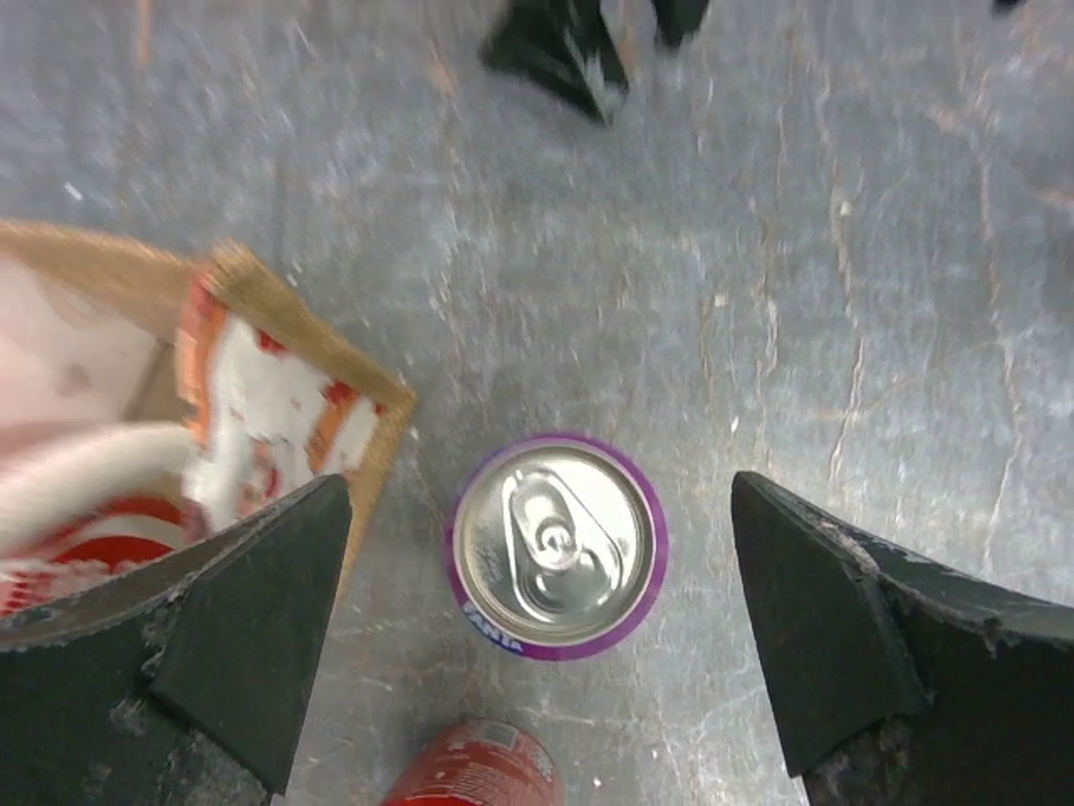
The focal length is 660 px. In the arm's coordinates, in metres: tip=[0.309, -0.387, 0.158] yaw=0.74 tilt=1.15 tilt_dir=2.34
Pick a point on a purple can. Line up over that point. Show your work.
Purple can: at (557, 528)
Going straight down, the gripper lands at: (546, 501)
Gap right in the image ~ 0.002 m
Gap up in the image ~ -0.008 m
Image right, in the arm's axes = (cos(yaw), sin(yaw)) = (cos(0.74), sin(0.74)) = (0.738, 0.674)
Image up, in the arm's axes = (-sin(yaw), cos(yaw)) = (-0.674, 0.738)
Move = gap right * image right + gap up * image up = 0.002 * (0.738, 0.674) + (-0.008) * (-0.674, 0.738) = (0.007, -0.005) m
Target = tip + move = (0.309, -0.387) + (0.007, -0.005) = (0.316, -0.392) m
Length of the move = sqrt(0.007**2 + (-0.005)**2) = 0.009 m
Already lined up (within 0.02 m)? 0.009 < 0.02, so yes
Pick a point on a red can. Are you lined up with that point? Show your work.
Red can: at (482, 763)
Going straight down, the gripper lands at: (546, 501)
Gap right in the image ~ -0.026 m
Gap up in the image ~ -0.077 m
Image right, in the arm's axes = (cos(yaw), sin(yaw)) = (cos(0.74), sin(0.74)) = (0.738, 0.674)
Image up, in the arm's axes = (-sin(yaw), cos(yaw)) = (-0.674, 0.738)
Move = gap right * image right + gap up * image up = -0.026 * (0.738, 0.674) + (-0.077) * (-0.674, 0.738) = (0.033, -0.074) m
Target = tip + move = (0.309, -0.387) + (0.033, -0.074) = (0.342, -0.461) m
Length of the move = sqrt(0.033**2 + (-0.074)**2) = 0.081 m
Lined up (within 0.02 m)? 0.081 >= 0.02, so no
